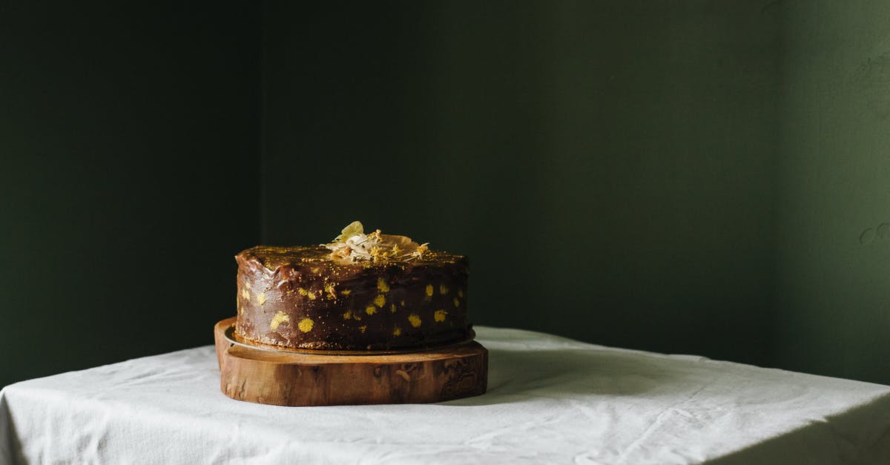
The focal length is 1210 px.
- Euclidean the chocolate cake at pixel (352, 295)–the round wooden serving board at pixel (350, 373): 0.071 metres
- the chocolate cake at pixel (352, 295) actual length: 0.200 metres
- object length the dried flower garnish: 0.096 metres
